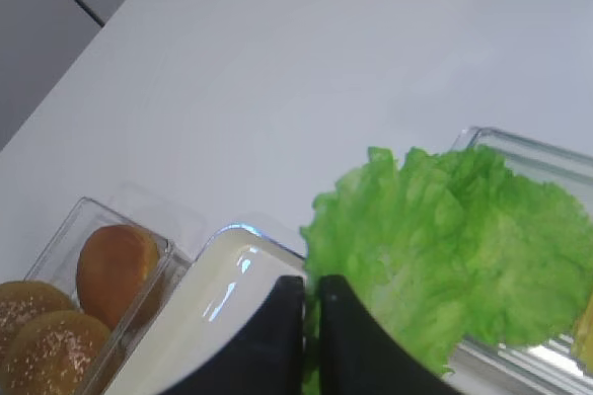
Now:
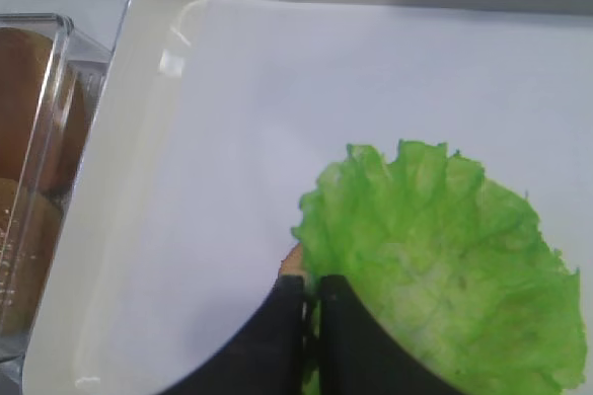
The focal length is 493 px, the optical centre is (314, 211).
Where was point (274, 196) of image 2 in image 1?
out of view
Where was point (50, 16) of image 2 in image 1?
[161, 237]
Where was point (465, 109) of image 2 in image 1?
hidden
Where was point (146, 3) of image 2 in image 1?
[220, 244]
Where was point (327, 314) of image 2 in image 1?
on the gripper
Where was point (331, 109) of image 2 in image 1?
hidden
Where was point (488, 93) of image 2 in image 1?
hidden
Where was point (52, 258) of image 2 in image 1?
[107, 387]
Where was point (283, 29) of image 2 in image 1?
hidden
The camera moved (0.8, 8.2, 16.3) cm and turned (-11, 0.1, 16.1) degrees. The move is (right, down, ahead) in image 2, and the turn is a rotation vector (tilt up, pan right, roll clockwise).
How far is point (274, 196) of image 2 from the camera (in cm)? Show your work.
Same point in image 1: out of view, so can't triangulate
Depth ≈ 23.8 cm
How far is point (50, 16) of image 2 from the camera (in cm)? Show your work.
Same point in image 1: (161, 237)
Lens distortion: small
Corrected for the turn = (161, 237) rotated by (11, -0.1, -16.1) degrees = (160, 185)
Shift in y = 185 - 16 = 169 px
Pixels from centre = 185 - 211 = -26 px
Depth = (focal length * move down - pixels from centre * move ahead) / shift = (493 * 8.2 - (-26) * 16.3) / 169 = (4042.6 - (-423.8)) / 169 = 4466.4 / 169 = 26.4 cm
